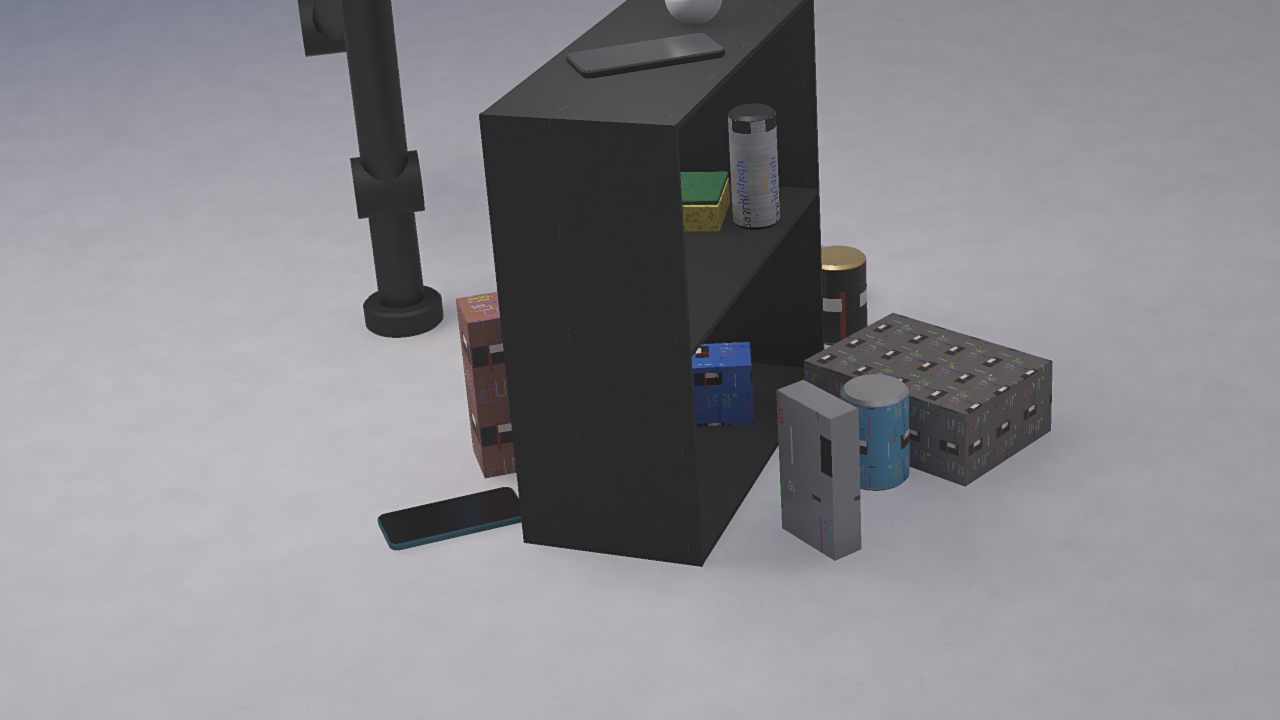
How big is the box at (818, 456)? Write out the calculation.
Actual size ≈ 17.6 cm
Edge pixels: (816, 387), (823, 553)
Apparent size = sqrt((823 - 816)^2 + (553 - 387)^2) = 166 px
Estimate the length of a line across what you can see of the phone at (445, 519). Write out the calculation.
Actual size ≈ 15.2 cm
Edge pixels: (383, 533), (519, 503)
Apparent size = sqrt((519 - 383)^2 + (533 - 503)^2) = 139 px
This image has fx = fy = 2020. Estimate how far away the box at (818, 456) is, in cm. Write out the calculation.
Depth = focal length * actual size / apparent size = 2020 * 17.6 / 166 = 214.2 cm
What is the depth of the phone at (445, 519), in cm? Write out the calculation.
Depth = focal length * actual size / apparent size = 2020 * 15.2 / 139 = 220.9 cm
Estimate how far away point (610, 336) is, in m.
2.018
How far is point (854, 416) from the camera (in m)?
2.038
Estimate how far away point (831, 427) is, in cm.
202.5
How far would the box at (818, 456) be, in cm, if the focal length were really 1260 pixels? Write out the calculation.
Depth = focal length * actual size / apparent size = 1260 * 17.6 / 166 = 133.6 cm
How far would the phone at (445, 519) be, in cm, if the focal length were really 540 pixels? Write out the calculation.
Depth = focal length * actual size / apparent size = 540 * 15.2 / 139 = 59.1 cm
